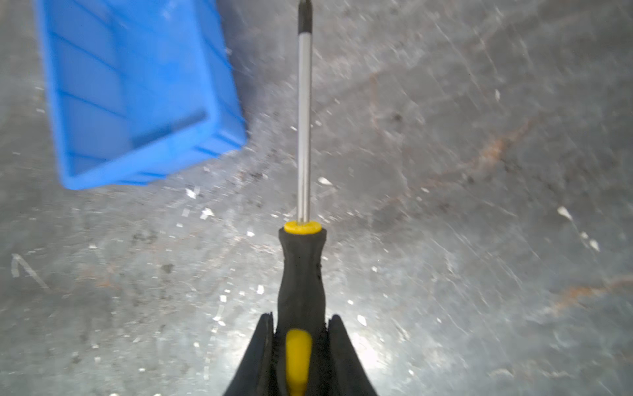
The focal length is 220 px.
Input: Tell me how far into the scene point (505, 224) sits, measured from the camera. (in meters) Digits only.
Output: 0.155
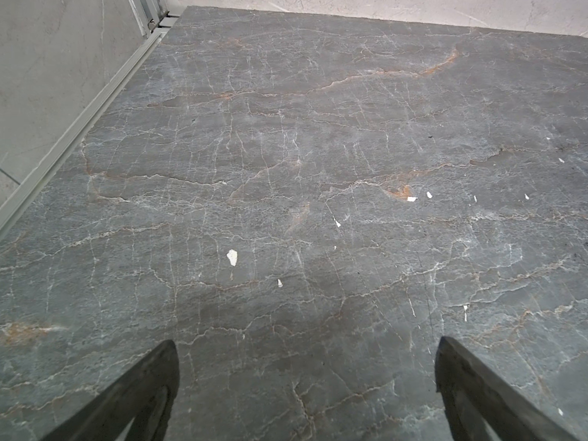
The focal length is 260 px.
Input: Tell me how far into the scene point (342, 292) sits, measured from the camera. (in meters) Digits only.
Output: 0.155
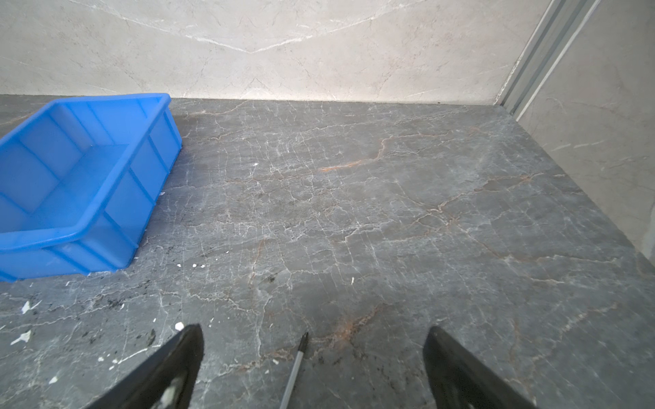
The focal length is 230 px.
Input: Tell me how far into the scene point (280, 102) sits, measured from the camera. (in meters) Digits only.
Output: 0.393
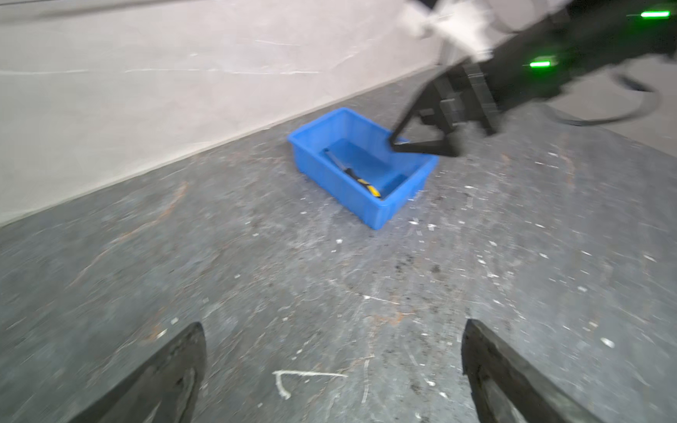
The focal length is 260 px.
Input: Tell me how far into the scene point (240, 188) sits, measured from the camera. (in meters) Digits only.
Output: 0.427
